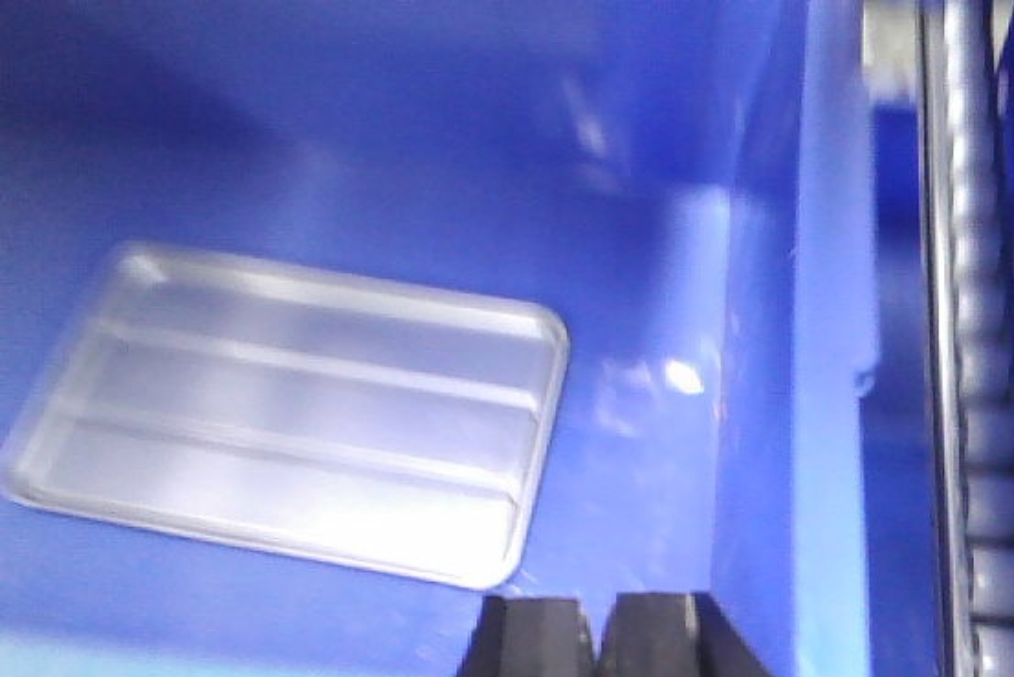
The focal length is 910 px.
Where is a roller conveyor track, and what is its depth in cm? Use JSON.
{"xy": [981, 551], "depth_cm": 42.2}
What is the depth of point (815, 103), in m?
0.31
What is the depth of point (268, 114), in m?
0.51
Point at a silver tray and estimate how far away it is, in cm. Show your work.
Location: (296, 432)
Edge pixels: (49, 363), (545, 455)
Size in pixels = sqrt((545 - 49)**2 + (455 - 363)**2) = 504 px
Real size ~ 26.3 cm
Depth = focal length * real size / size in pixels = 910 * 26.3 / 504 = 47.5 cm
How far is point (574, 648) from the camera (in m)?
0.10
